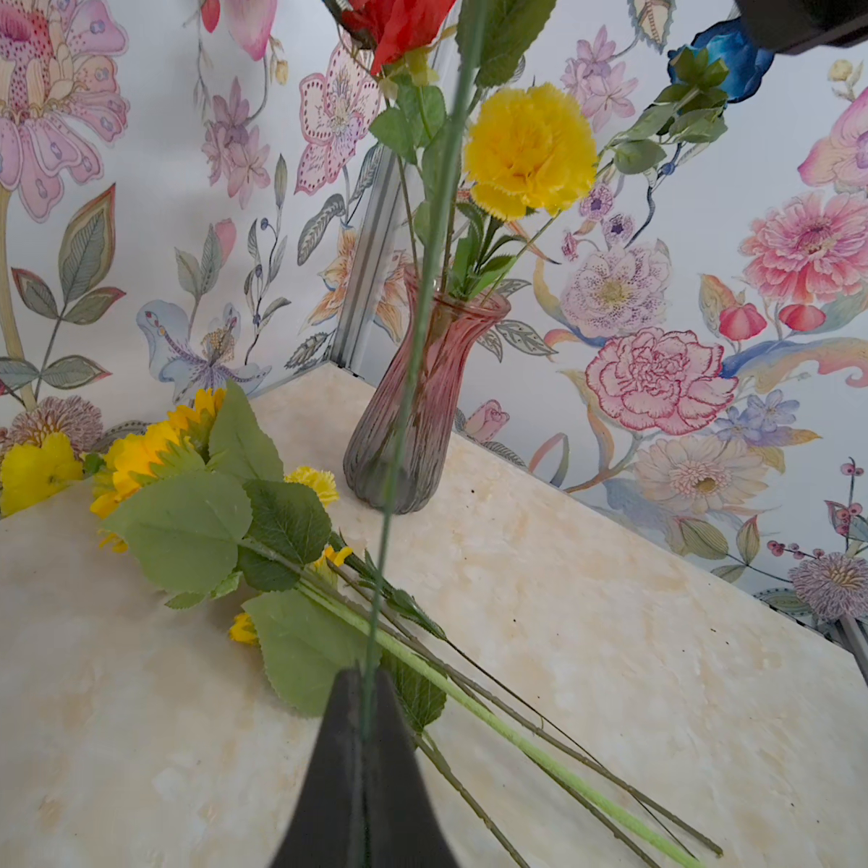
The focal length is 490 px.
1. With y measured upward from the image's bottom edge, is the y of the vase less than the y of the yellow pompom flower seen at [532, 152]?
yes
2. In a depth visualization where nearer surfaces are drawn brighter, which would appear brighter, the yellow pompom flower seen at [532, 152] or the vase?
the yellow pompom flower
